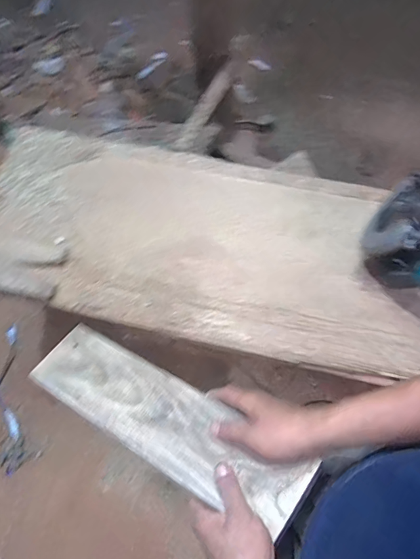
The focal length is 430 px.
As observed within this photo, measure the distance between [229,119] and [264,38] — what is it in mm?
478

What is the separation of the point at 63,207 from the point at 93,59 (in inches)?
55.93

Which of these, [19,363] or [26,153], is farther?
[19,363]

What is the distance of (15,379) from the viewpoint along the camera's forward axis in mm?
1475

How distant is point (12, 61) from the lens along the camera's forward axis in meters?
2.001

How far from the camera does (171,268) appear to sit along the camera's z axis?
93.9cm

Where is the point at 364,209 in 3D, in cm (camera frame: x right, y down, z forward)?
(33.5, -15.2, 93.5)

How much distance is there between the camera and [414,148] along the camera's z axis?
1.861 metres

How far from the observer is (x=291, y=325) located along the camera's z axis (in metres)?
0.869

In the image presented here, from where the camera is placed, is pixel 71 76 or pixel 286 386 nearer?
pixel 286 386

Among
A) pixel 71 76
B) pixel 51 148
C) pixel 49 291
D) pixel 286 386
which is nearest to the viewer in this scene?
pixel 49 291

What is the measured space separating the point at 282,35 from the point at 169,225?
1546 millimetres

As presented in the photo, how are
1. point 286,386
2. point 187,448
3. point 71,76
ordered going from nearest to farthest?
point 187,448
point 286,386
point 71,76

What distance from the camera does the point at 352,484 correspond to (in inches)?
17.53

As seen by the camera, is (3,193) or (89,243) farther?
(3,193)

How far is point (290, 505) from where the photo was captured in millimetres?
463

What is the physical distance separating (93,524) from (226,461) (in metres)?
1.133

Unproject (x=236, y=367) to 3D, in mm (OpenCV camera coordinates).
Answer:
(88, 298, 1459)

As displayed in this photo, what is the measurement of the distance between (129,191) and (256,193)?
28.5cm

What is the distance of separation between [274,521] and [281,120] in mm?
1777

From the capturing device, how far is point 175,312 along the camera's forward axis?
2.993ft

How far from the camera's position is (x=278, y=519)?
45.6cm

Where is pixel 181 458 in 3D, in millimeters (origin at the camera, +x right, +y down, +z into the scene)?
(-34, 216, 521)
